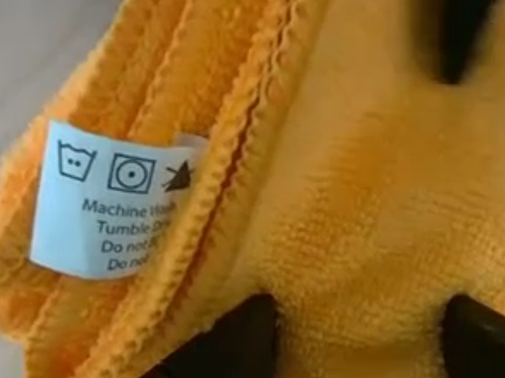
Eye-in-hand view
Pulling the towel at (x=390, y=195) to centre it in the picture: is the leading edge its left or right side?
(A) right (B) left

B

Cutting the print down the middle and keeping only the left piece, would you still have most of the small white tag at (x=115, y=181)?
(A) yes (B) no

A

